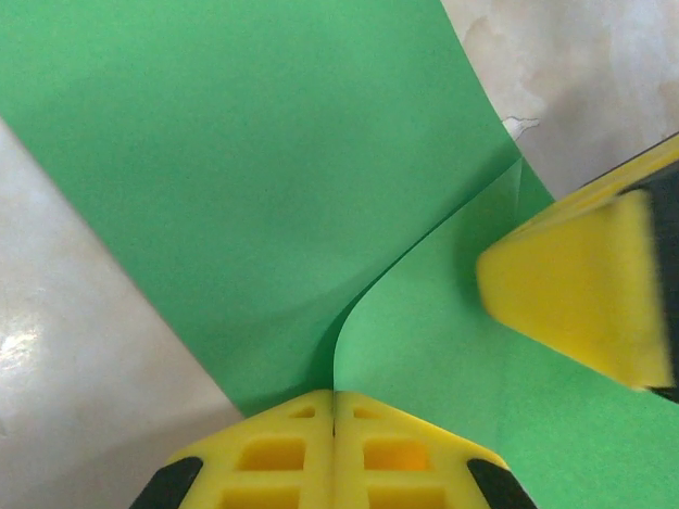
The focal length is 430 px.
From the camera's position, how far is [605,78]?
0.141 meters

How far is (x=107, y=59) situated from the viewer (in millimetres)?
76

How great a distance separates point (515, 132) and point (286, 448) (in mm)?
103

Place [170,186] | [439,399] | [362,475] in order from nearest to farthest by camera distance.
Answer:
1. [362,475]
2. [170,186]
3. [439,399]

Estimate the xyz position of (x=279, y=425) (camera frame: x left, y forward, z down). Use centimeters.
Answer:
(1.0, 7.4, 3.0)

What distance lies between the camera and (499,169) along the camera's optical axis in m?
0.119

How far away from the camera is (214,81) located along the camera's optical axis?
0.085m

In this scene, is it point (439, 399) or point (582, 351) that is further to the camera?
point (439, 399)

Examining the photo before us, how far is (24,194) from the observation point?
0.071 m

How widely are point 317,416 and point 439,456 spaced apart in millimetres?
23

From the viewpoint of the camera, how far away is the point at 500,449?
0.371ft

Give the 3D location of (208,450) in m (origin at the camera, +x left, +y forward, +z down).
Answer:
(0.020, 0.065, 0.031)

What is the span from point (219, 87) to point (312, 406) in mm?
66

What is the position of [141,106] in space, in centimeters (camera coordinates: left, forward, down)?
(3.7, 7.9, -2.8)

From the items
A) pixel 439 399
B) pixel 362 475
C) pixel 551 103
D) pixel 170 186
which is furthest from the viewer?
pixel 551 103

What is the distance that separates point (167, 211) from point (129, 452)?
4.6cm

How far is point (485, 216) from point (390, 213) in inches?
1.11

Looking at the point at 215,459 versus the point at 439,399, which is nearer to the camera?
the point at 215,459

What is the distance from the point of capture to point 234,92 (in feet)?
0.284

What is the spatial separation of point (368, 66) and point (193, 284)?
6.4 centimetres

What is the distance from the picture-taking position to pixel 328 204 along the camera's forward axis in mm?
96

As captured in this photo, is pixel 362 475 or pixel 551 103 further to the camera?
pixel 551 103

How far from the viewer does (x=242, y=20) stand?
8.7cm
